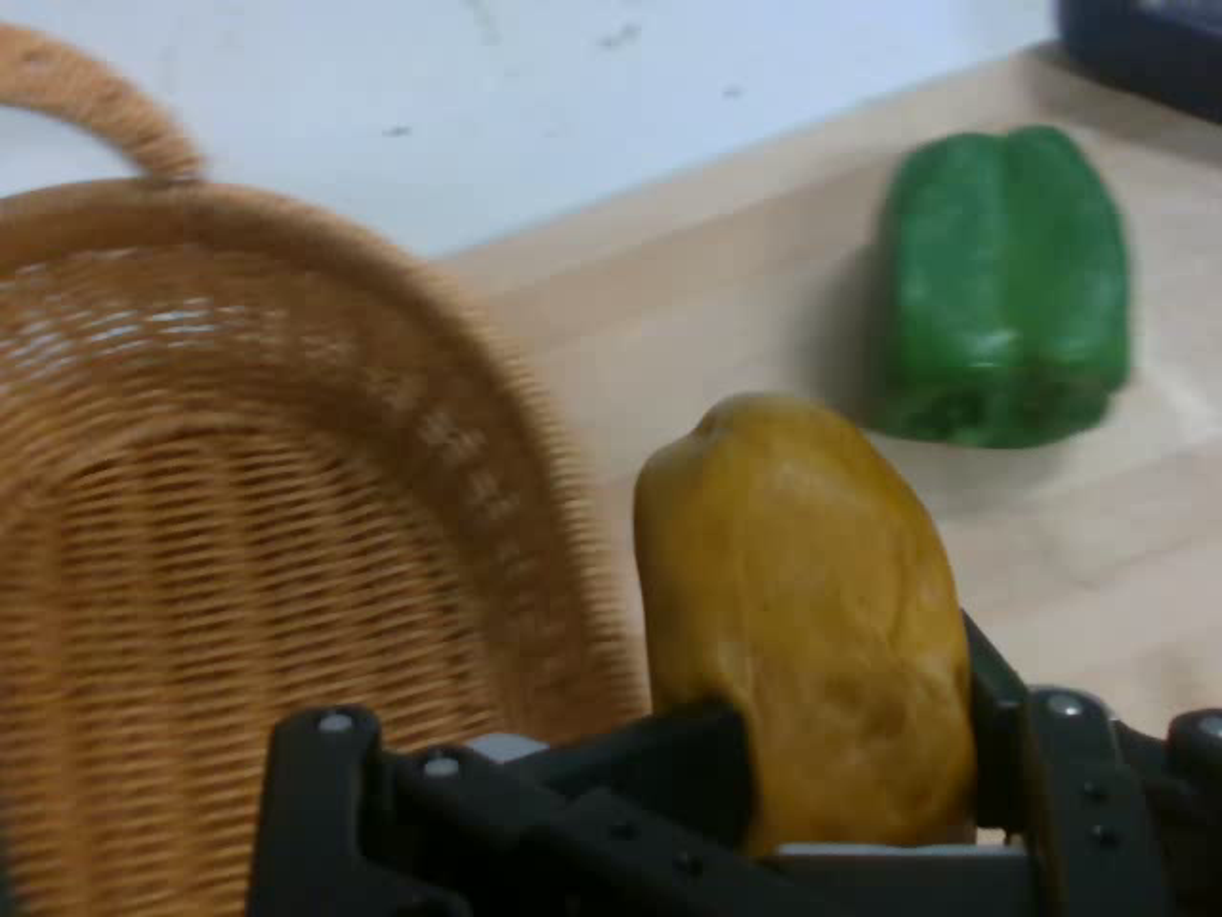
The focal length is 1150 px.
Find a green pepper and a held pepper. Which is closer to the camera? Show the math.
Green pepper: at (1003, 287), depth: about 29.8 cm
Held pepper: at (810, 614), depth: about 15.0 cm
Comparison: 15.0 < 29.8
Closer: held pepper
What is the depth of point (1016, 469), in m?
0.346
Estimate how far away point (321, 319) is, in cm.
34.3
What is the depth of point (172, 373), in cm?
36.1
